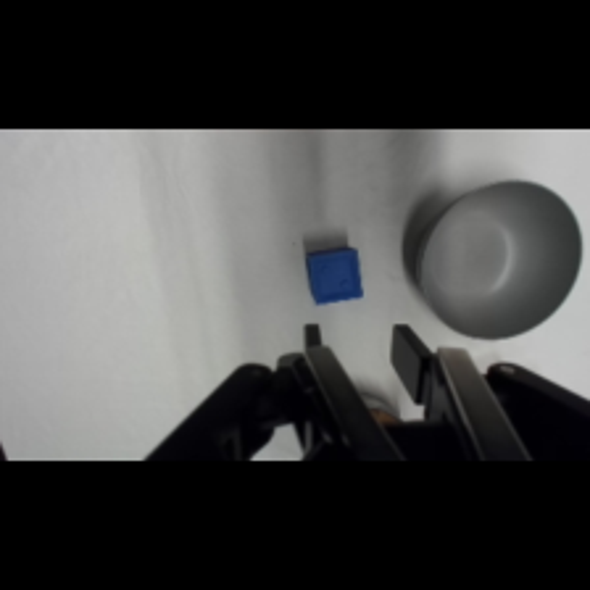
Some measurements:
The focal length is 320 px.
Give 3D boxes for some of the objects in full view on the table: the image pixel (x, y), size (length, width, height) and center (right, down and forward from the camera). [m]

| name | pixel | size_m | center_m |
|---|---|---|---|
| gray bowl | [504, 256] | [0.173, 0.163, 0.050] | [0.245, -0.038, 0.391] |

